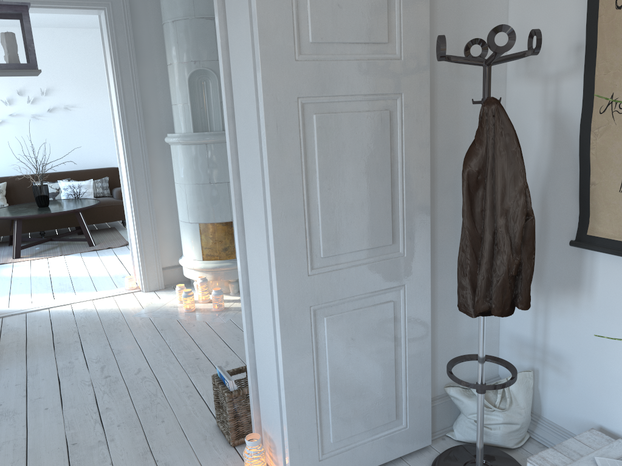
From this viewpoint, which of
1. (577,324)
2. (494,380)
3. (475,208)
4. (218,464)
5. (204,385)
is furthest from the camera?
(204,385)

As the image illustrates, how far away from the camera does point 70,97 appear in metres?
7.76

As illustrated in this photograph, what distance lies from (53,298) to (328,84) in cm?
383

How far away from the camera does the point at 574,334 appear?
2.15 metres

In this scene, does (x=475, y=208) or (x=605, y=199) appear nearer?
(x=475, y=208)

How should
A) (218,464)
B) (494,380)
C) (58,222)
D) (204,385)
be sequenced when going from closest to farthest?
(218,464), (494,380), (204,385), (58,222)

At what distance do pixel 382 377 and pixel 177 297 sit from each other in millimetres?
2623

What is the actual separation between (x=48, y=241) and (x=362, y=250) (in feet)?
19.3

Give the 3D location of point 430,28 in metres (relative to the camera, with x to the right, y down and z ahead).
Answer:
(0.45, -0.81, 2.03)

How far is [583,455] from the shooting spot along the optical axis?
6.27 ft

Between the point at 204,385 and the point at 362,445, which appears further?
the point at 204,385

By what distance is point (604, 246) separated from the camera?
1944 mm

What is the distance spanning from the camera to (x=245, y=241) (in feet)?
7.01

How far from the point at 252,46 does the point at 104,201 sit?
624 centimetres

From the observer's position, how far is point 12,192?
7.39 m

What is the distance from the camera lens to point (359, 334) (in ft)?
6.67

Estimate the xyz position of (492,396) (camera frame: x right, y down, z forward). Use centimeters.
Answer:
(78, 66, 230)

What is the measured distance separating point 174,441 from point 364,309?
1.16 metres

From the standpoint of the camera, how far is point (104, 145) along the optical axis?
8082 mm

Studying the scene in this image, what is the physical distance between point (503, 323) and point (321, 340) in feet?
3.26

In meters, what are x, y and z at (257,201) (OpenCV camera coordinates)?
(-0.19, -0.15, 1.90)

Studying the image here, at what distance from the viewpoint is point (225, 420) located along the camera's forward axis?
2.49m

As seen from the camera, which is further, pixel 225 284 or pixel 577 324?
pixel 225 284
